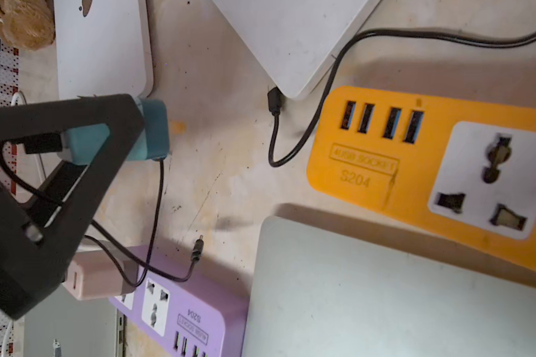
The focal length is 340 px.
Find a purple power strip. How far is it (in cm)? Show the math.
Position in the image: (193, 316)
Edge pixels: (165, 350), (210, 280)
Span in pixels = √((210 − 165)² + (350 − 280)²) = 83 px
True span ≈ 5.9 cm
Distance from the camera = focal length × true span / span in pixels = 340 × 5.9 / 83 = 24.2 cm
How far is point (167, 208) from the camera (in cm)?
31.4
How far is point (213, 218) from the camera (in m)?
0.272
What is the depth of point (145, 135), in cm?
15.9
